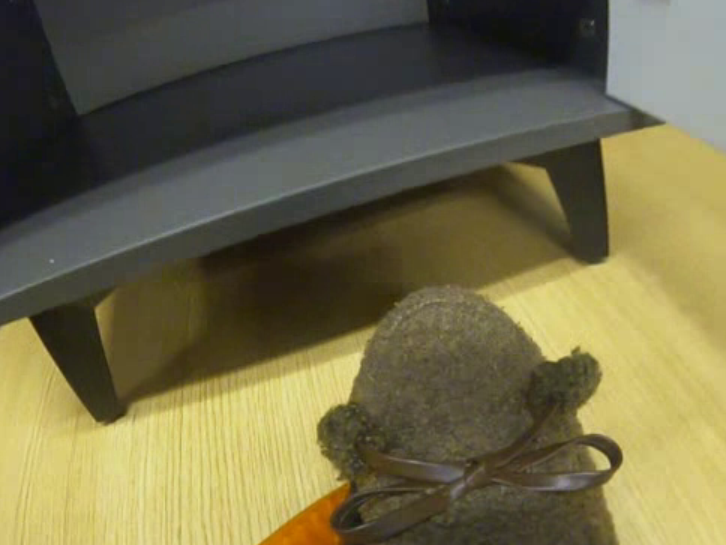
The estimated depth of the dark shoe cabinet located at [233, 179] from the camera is 0.187 m.
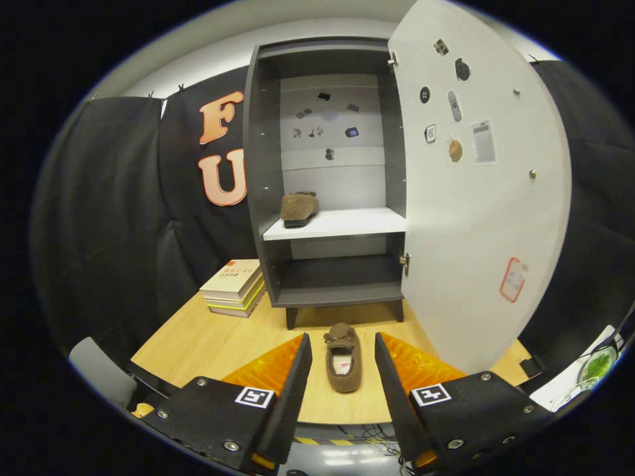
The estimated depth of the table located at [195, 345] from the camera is 0.482 m.
